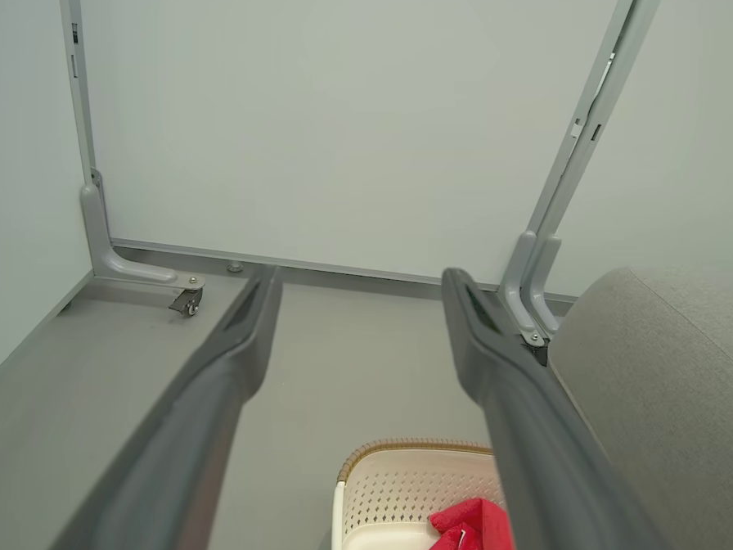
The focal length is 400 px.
pixel (370, 355) camera distance = 83.7 cm.
distance from pixel (370, 355) to pixel (518, 15) = 70.7 cm.
real distance pixel (364, 154) to pixel (546, 272) = 53.8 cm.
closer: pixel (183, 267) or pixel (446, 496) = Pixel (446, 496).
farther item, pixel (546, 272) vs pixel (364, 154) = Pixel (546, 272).
depth of pixel (69, 369) = 66.3 cm.
viewer distance to pixel (518, 15) = 71.1 cm.
